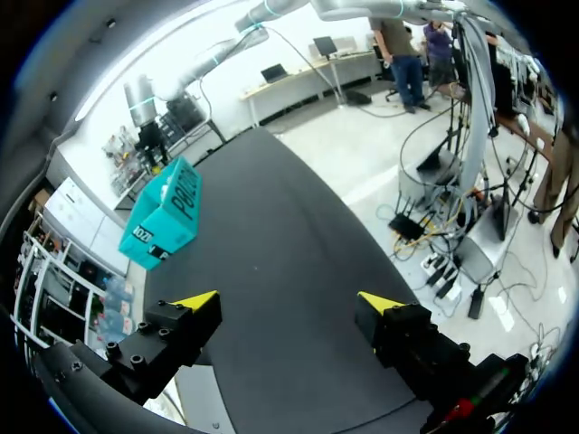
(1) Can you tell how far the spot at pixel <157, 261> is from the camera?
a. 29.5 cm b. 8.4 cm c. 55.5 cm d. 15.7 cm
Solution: c.
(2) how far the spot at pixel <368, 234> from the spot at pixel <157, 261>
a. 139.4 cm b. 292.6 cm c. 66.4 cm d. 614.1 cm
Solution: c.
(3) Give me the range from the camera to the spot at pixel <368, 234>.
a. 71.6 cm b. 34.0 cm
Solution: b.
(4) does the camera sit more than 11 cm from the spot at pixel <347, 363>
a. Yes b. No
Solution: a.
